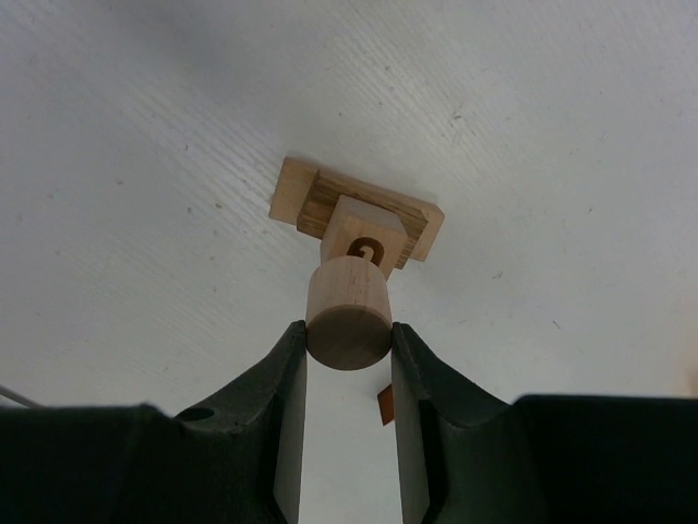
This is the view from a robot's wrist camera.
If the robot must leave behind whichever item appears nearer the bottom of the photo, which of the small pale block at pixel column 357, row 218 or the wooden cylinder at pixel column 347, row 317 does it take?
Answer:
the small pale block
After rotating the image 180 degrees, would the wooden cylinder at pixel column 347, row 317 be shown higher than the small pale block at pixel column 357, row 218?
Answer:
yes
